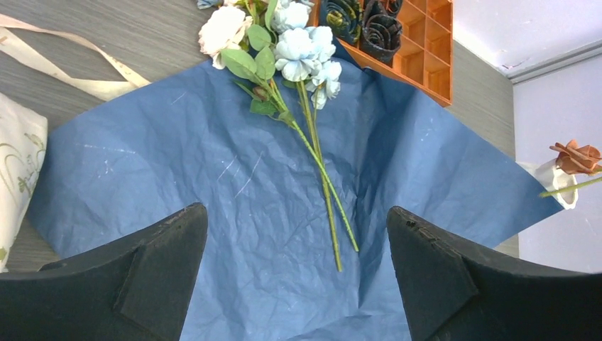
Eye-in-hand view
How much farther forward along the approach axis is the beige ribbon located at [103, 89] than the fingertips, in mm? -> 212
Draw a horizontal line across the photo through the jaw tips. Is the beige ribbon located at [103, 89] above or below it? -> above
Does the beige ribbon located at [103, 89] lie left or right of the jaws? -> left
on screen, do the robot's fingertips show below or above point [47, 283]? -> above
